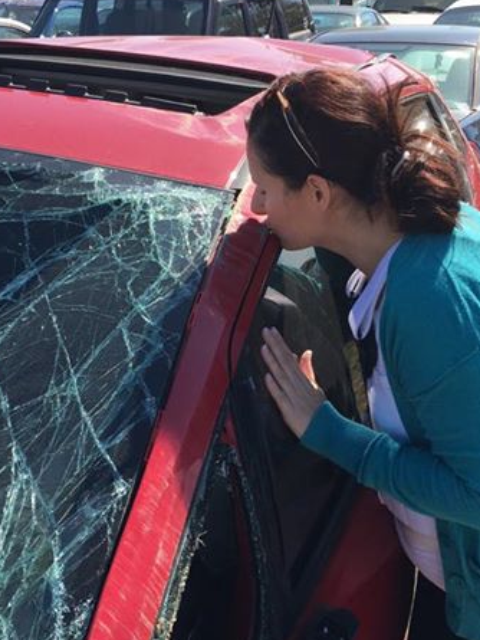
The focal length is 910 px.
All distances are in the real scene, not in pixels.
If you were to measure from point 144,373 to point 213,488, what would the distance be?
0.22 metres

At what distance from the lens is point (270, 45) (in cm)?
294

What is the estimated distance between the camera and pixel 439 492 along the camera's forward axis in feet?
4.44

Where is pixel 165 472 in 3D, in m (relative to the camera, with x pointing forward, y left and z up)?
(1.34, 0.11, -0.23)

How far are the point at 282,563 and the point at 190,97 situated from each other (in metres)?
1.51

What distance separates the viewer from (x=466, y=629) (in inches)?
61.9

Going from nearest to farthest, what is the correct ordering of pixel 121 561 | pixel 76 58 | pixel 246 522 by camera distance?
pixel 121 561
pixel 246 522
pixel 76 58

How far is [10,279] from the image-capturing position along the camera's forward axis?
170 centimetres

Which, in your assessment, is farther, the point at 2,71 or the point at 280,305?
the point at 2,71

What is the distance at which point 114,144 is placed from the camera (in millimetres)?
1799

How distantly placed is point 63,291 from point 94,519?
48cm

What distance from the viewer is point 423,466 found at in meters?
1.38

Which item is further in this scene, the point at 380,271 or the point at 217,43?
the point at 217,43

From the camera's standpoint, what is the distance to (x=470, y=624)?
156 centimetres

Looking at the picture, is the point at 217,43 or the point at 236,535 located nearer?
the point at 236,535

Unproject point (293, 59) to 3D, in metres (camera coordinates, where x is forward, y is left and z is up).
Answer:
(2.70, -0.16, 0.77)

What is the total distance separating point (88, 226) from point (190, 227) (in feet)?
0.69

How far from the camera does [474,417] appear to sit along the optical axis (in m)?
1.31

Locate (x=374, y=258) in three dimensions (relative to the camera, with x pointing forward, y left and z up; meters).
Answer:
(1.49, -0.22, 0.10)

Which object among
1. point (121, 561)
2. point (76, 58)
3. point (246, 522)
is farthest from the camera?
point (76, 58)

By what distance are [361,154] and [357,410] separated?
2.28 feet

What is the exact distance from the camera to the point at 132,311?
5.20ft

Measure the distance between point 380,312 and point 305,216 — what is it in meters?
0.21
